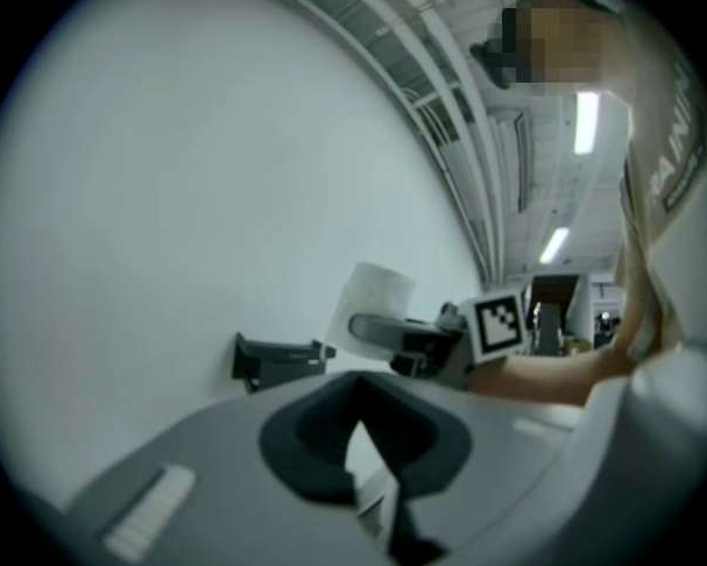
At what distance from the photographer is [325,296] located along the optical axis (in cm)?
45.4

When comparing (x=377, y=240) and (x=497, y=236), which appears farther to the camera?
(x=497, y=236)

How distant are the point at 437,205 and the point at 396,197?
2.234 feet

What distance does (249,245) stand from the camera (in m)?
0.32

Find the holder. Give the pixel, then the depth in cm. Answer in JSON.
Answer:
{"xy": [275, 356], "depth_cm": 25.6}

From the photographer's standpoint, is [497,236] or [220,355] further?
[497,236]

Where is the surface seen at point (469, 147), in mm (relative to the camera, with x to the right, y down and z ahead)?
(884, -1045, 992)

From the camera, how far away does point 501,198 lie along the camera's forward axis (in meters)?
1.35

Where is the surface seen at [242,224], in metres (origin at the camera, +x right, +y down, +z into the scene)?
(-0.222, -0.118, 0.311)

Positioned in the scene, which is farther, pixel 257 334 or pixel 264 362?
pixel 257 334

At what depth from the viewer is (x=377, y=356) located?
0.19 metres

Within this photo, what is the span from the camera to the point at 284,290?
37.4cm

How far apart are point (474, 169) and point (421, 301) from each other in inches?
50.75

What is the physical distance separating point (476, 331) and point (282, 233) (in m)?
0.39

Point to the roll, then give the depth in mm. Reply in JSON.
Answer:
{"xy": [374, 299], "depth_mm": 189}

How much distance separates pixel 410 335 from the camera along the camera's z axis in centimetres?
16.0

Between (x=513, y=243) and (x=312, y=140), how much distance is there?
3.49 m

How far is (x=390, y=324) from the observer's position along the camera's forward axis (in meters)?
0.17

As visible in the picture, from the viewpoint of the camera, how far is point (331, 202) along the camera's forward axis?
47.7 cm
